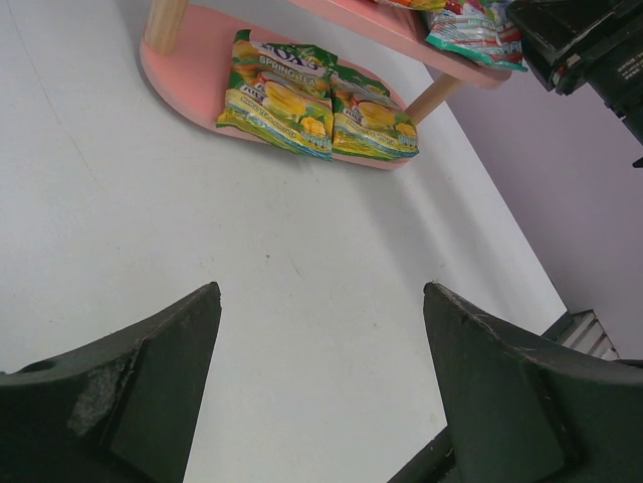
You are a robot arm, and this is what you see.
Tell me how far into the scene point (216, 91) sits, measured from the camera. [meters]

0.419m.

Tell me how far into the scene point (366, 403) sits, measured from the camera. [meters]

0.395m.

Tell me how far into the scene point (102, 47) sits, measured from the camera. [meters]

0.399m.

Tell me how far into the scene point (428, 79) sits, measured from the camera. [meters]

0.764m.

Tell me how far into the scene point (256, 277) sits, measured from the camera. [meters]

0.386m.

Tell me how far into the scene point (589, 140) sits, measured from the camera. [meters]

0.671m.

